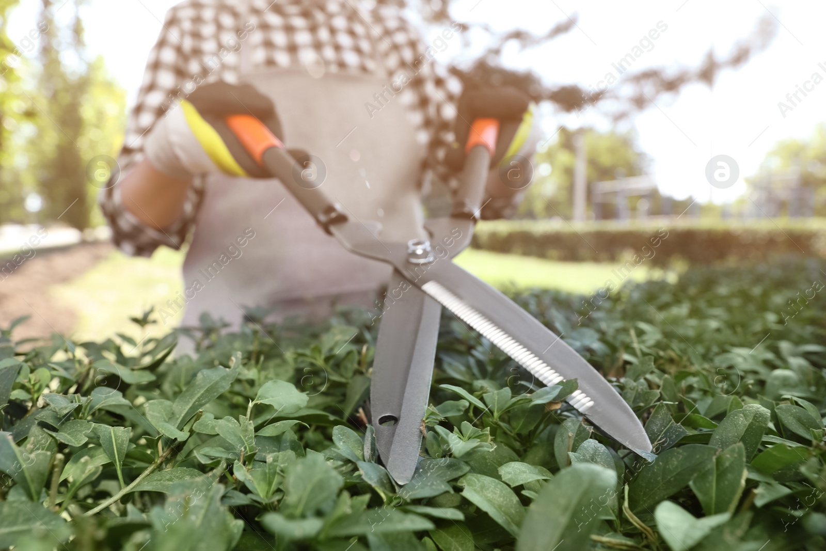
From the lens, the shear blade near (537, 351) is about 0.399 m away.
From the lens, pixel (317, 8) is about 0.934 m away.
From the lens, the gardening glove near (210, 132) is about 0.566 m away.
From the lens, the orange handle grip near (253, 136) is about 0.557 m away.
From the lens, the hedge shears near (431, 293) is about 0.455 m away.
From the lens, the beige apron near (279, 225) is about 0.818 m away.
